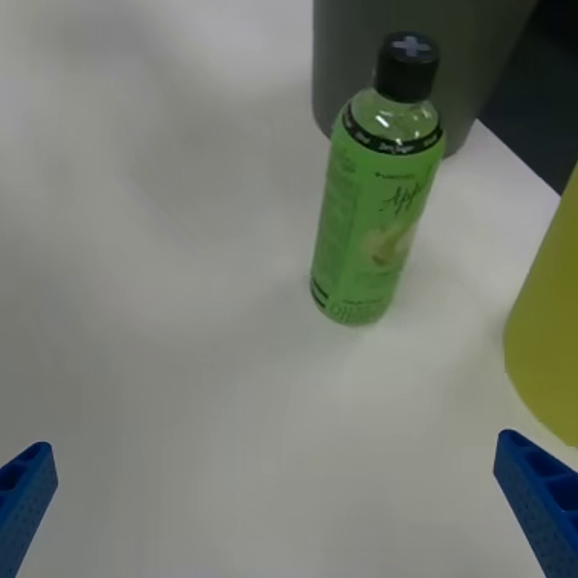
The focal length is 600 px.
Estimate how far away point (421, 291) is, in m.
0.46
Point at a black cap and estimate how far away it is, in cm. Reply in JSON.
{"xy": [402, 66], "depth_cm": 28.8}
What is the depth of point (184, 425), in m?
0.38
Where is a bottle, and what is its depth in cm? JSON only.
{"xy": [384, 155], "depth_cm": 31.4}
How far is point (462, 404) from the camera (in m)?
0.41
